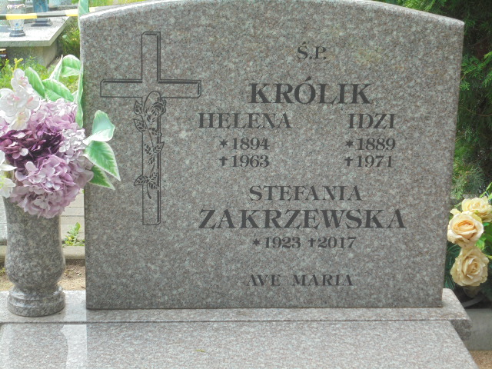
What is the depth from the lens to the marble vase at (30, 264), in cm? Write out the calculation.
Opposite edges: (10, 199), (13, 313)
True size across the line of sight: about 23.8 cm
Size in pixels = sqrt((13 - 10)^2 + (313 - 199)^2) = 114 px
Focal length: about 1040 px
Distance = focal length * true size / size in pixels = 1040 * 23.8 / 114 = 217.1 cm
